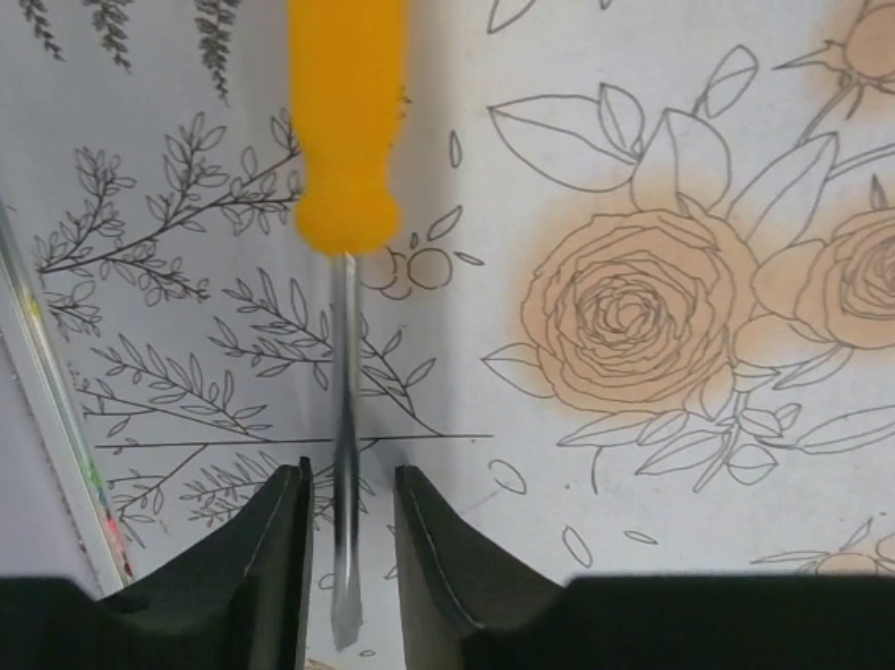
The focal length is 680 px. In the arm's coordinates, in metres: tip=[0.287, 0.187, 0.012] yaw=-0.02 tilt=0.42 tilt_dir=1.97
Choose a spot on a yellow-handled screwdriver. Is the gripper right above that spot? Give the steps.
Yellow-handled screwdriver: at (343, 32)
Where the gripper would land: (355, 468)
Offset right in the image: about 0.000 m
Offset up in the image: about 0.086 m
Image right, in the arm's axes = (cos(yaw), sin(yaw)) = (cos(-0.02), sin(-0.02)) = (1.000, -0.020)
Image up, in the arm's axes = (-sin(yaw), cos(yaw)) = (0.020, 1.000)
Move = offset right * image right + offset up * image up = 0.000 * (1.000, -0.020) + 0.086 * (0.020, 1.000) = (0.002, 0.086) m
Target = tip + move = (0.287, 0.187) + (0.002, 0.086) = (0.289, 0.273) m
Distance to move = sqrt(0.002^2 + 0.086^2) = 0.086 m
Lined up (within 0.02 m)? 0.086 >= 0.02, so no
